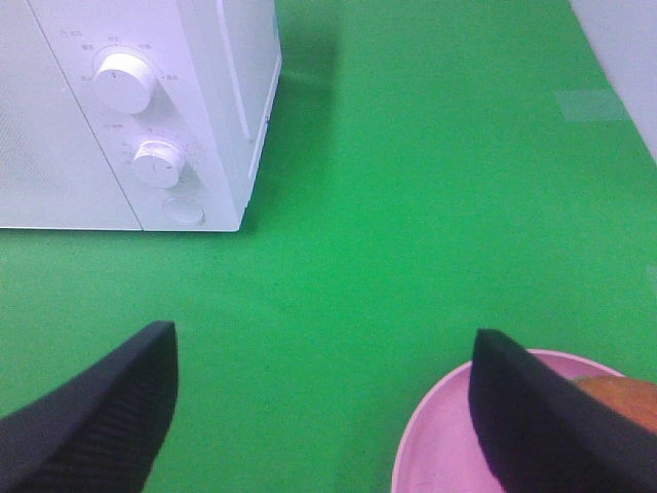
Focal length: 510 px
### Can you tell how far the spot at pixel (253, 433) is from the camera? [meters] No need to be exact. Reply in plain English.
The depth is 0.38 m.

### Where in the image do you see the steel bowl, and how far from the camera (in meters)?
I can't find the steel bowl in this picture.

### How far does the spot at pixel (540, 38) lie from the point of view of this shot? [meters] No need to be exact. Reply in plain English.
Approximately 0.67 m.

